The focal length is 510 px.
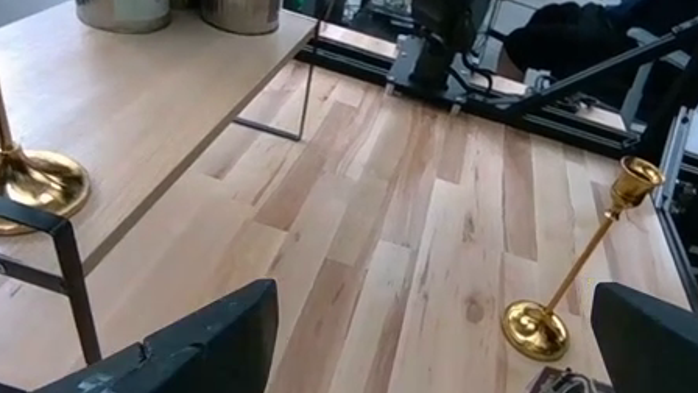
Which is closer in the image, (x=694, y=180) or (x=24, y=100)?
(x=24, y=100)

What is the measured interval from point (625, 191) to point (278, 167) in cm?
37.7

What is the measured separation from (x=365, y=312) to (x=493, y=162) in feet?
1.141

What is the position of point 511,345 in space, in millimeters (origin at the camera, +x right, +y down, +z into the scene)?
(152, 139, 452)

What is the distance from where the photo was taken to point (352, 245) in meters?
0.519

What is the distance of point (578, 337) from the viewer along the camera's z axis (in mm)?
472

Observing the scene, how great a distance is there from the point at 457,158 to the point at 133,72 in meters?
0.425

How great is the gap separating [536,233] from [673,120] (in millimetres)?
324

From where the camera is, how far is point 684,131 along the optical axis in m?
0.708

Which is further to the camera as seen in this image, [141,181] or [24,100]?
[24,100]

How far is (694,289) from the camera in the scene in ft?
1.829

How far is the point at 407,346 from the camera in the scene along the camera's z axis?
0.431 m

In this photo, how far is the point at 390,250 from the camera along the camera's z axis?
0.525 meters

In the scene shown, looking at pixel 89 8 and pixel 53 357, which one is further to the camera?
pixel 89 8

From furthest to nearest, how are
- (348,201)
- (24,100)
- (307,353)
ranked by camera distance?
1. (348,201)
2. (307,353)
3. (24,100)

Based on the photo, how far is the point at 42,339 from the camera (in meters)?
0.385

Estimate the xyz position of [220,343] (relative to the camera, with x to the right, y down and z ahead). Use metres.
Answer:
(-0.020, 0.023, 0.080)

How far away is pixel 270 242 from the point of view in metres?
0.503

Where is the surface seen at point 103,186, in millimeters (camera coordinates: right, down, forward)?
(-142, -5, 306)

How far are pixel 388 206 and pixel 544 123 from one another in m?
0.363

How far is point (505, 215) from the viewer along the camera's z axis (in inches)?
23.98

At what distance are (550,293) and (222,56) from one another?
400 mm

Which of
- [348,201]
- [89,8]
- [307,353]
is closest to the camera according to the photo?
[307,353]
